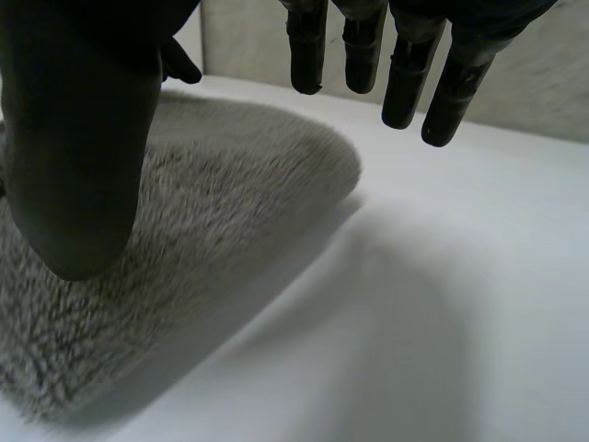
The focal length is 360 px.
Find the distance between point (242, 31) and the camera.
Seen from the camera, point (242, 31) lies at a depth of 80.5 cm.
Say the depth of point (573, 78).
Relative to the camera, point (573, 78) sits at a depth of 49.4 cm.
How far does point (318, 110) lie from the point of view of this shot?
Point (318, 110) is at a depth of 64.1 cm.
